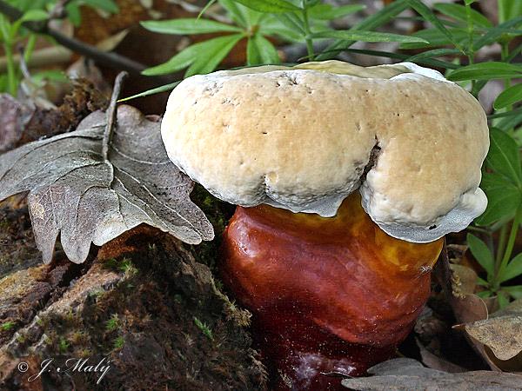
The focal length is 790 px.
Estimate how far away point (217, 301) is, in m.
0.25
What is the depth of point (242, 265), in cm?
24.9
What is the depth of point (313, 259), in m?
0.24
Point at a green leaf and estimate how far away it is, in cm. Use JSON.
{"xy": [364, 36], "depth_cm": 25.4}
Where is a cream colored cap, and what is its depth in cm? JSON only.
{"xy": [334, 142], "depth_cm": 20.5}
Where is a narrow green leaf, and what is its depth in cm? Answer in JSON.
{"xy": [399, 56], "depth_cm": 27.9}
